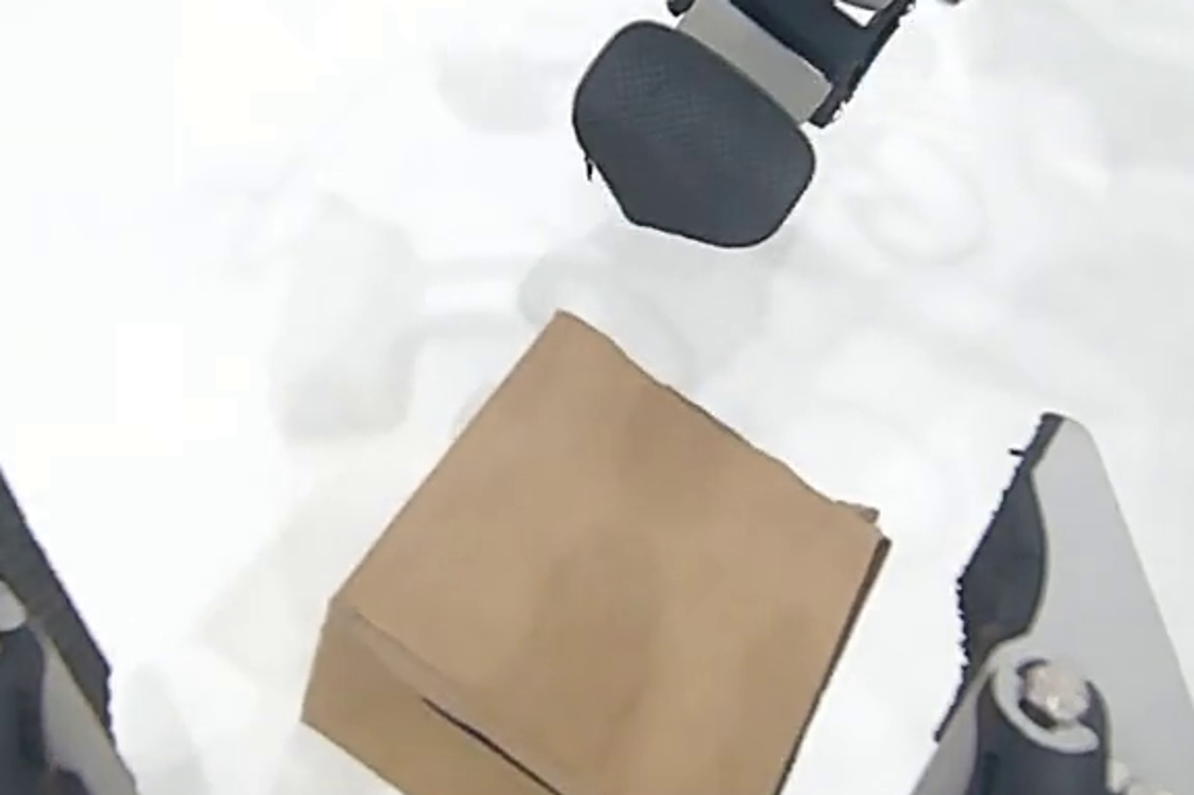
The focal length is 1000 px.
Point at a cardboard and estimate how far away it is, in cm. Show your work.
Pixel: (586, 650)
Edge pixels: (407, 505), (790, 761)
Size in the image = sqrt((790 - 407)^2 + (761 - 505)^2) = 461 px
True size ≈ 8.1 cm
Depth = focal length * true size / size in the image = 1000 * 8.1 / 461 = 17.6 cm
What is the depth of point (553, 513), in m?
0.183
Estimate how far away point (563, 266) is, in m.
0.321
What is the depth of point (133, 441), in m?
0.252
